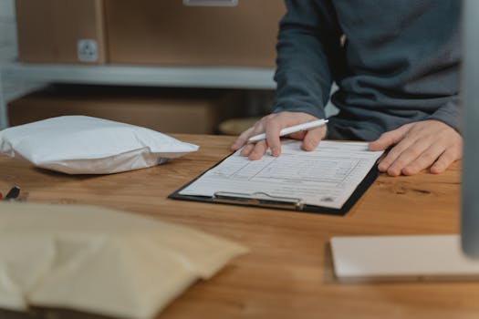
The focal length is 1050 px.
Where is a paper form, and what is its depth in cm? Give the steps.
Location: (293, 174)
Endpoints: (180, 192), (371, 167)
Span in the image = √((371 − 180)² + (192 − 167)²) = 193 px
True span ≈ 26.0 cm
Depth = focal length × true span / span in the image = 1050 × 26.0 / 193 = 141.5 cm
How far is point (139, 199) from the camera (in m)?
1.33
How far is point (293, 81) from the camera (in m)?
1.84
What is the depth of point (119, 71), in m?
2.53
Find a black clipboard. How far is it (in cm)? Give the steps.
Location: (275, 200)
Endpoints: (168, 197), (359, 197)
Span in the image = 359 − 168 = 191 px
True span ≈ 23.7 cm
Depth = focal length × true span / span in the image = 1050 × 23.7 / 191 = 130.3 cm
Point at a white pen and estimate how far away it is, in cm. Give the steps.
Location: (291, 129)
Endpoints: (248, 140), (327, 120)
Span in the image = √((327 − 248)² + (140 − 120)²) = 81 px
True span ≈ 12.0 cm
Depth = focal length × true span / span in the image = 1050 × 12.0 / 81 = 155.6 cm
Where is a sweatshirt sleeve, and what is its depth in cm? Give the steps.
Location: (450, 114)
Endpoints: (442, 106), (462, 131)
Span in the image = √((462 − 442)² + (131 − 106)²) = 32 px
True span ≈ 4.9 cm
Depth = focal length × true span / span in the image = 1050 × 4.9 / 32 = 160.8 cm
